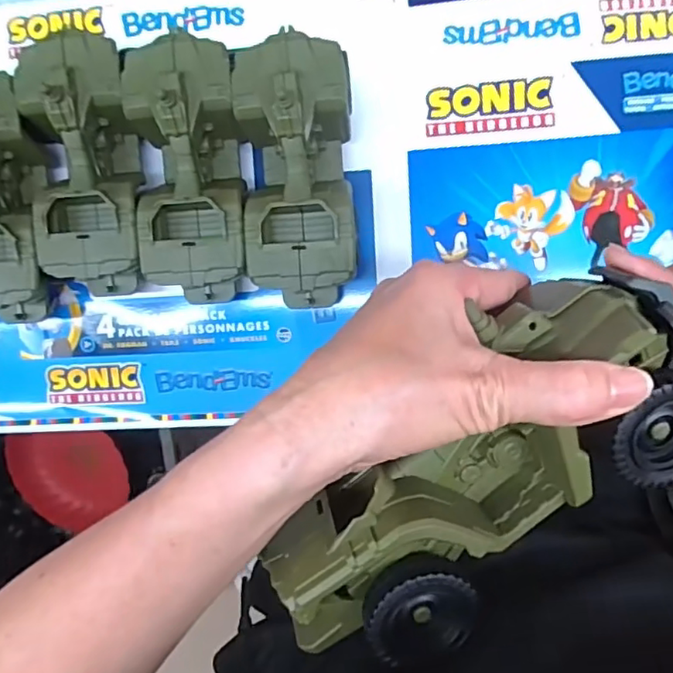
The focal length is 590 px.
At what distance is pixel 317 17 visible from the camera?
18.02 inches

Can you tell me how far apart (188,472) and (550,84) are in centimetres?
40.0

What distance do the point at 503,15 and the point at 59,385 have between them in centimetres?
47.3

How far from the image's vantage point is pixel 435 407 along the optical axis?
19.3cm

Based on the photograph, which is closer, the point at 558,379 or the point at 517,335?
the point at 558,379

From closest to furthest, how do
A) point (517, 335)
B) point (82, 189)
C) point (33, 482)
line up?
point (517, 335), point (82, 189), point (33, 482)

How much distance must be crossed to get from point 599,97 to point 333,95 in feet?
0.67

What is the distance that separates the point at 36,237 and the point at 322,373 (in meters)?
0.33

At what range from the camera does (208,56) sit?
409 mm

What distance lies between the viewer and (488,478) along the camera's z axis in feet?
0.80

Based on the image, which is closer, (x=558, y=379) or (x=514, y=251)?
(x=558, y=379)

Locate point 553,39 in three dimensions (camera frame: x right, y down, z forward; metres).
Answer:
(0.162, -0.221, 0.438)

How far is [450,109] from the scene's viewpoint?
0.46 metres

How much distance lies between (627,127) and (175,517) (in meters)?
0.43

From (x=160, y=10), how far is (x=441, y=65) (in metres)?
0.23

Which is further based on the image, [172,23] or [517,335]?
[172,23]

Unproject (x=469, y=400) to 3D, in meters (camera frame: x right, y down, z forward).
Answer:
(0.044, 0.021, 0.195)

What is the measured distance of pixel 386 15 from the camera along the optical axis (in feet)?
1.48

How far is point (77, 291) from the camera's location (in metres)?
0.50

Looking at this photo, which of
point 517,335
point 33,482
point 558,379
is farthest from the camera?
point 33,482

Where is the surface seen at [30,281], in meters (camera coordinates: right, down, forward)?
(-0.228, -0.041, 0.439)

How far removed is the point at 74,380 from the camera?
51.6 centimetres

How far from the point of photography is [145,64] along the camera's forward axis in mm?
413
